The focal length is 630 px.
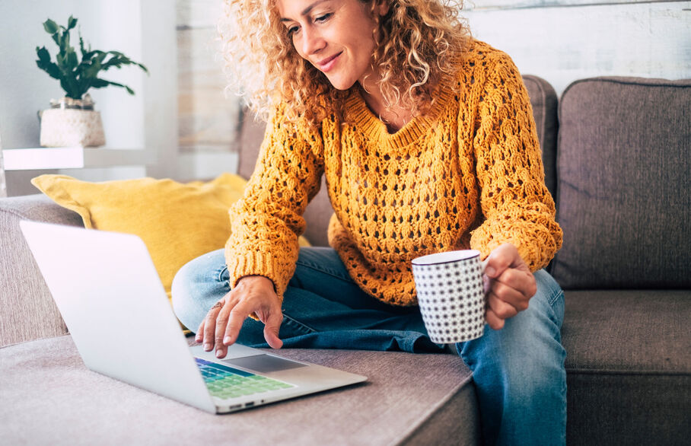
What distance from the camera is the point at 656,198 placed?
1375 mm

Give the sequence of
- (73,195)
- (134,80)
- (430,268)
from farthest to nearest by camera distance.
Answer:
(134,80)
(73,195)
(430,268)

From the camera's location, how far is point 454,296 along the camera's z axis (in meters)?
0.75

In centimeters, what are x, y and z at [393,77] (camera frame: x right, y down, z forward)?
(8, -26, 113)

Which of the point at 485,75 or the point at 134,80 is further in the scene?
the point at 134,80

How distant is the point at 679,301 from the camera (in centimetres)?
129

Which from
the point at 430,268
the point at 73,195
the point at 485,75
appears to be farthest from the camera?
the point at 73,195

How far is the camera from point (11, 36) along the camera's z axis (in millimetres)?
1549

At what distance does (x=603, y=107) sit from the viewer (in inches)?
56.8

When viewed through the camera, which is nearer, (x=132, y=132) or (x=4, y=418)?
(x=4, y=418)

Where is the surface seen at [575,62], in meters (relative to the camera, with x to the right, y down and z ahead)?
(0.63, -0.44, 1.74)

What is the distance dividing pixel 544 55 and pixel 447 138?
0.84 metres

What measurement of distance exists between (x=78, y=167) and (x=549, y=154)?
1137 millimetres

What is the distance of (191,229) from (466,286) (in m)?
0.80

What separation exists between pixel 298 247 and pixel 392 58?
384mm

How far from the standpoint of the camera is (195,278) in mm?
1139

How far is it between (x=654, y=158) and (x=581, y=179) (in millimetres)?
157

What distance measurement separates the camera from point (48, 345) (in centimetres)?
110

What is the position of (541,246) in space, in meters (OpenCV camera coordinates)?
(0.29, 0.03, 0.92)

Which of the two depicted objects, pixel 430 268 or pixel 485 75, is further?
pixel 485 75

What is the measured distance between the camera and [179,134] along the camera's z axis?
2.19m

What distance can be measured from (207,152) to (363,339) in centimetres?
134

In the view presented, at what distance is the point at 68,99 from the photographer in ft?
5.10
